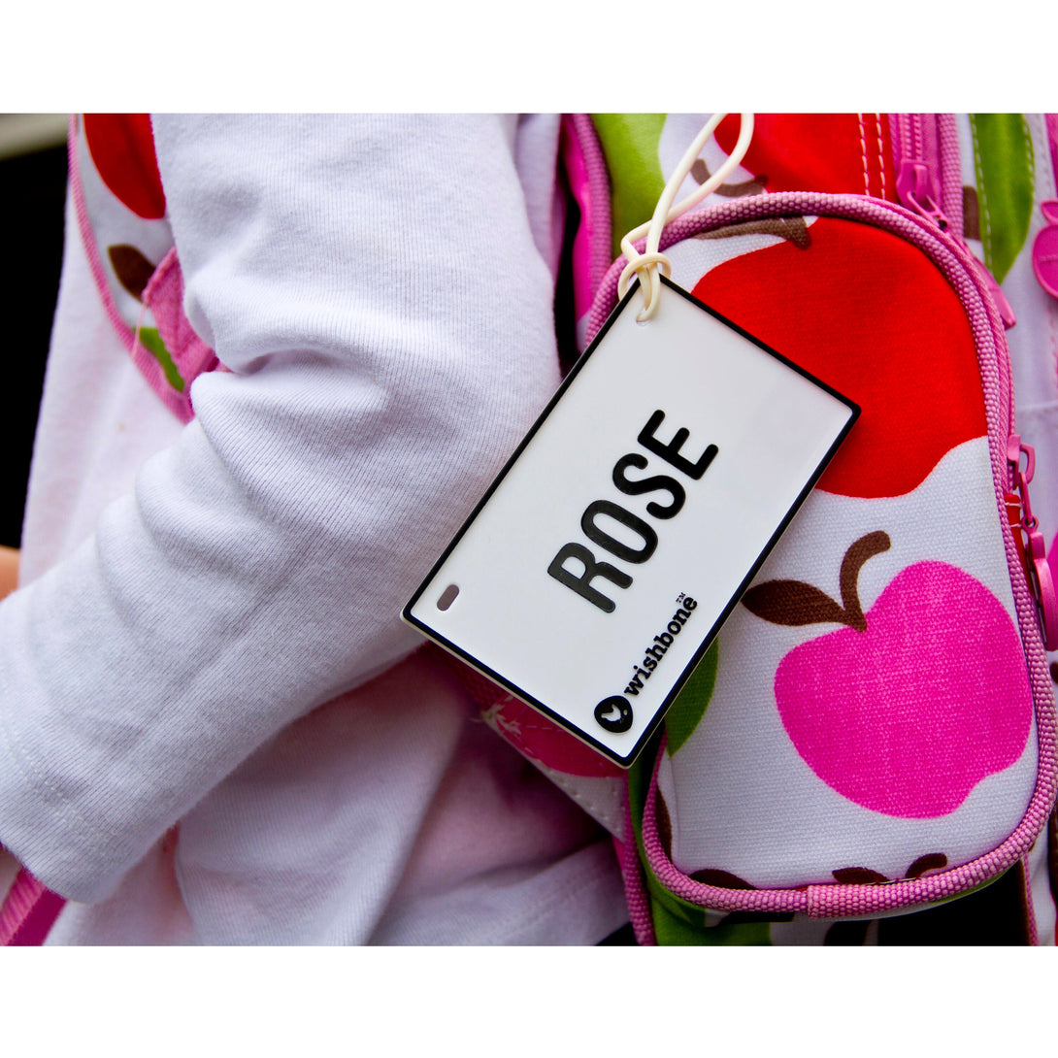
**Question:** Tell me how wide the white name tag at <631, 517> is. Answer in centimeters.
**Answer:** Around 5.6 centimeters.

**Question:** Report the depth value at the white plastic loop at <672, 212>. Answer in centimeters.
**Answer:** Around 28.6 centimeters.

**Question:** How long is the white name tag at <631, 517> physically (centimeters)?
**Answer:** Around 9.2 centimeters.

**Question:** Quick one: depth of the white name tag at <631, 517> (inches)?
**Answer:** Around 10.6 inches.

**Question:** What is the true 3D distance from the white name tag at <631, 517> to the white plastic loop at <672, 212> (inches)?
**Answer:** Around 2.8 inches.

